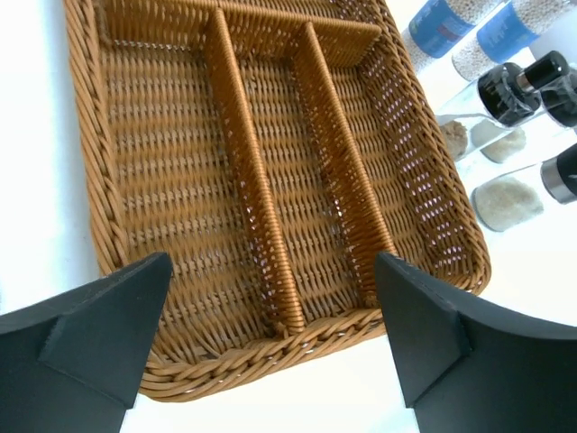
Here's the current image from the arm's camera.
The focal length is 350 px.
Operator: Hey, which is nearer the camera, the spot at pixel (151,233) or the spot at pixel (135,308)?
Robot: The spot at pixel (135,308)
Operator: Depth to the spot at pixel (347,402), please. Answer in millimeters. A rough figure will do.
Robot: 274 millimeters
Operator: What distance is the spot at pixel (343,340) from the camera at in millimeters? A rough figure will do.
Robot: 221 millimeters
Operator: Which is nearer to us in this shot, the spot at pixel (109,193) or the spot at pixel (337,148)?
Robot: The spot at pixel (109,193)
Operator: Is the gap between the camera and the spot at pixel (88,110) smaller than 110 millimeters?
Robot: No
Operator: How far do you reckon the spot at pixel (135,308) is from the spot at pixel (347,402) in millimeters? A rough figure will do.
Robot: 219 millimeters
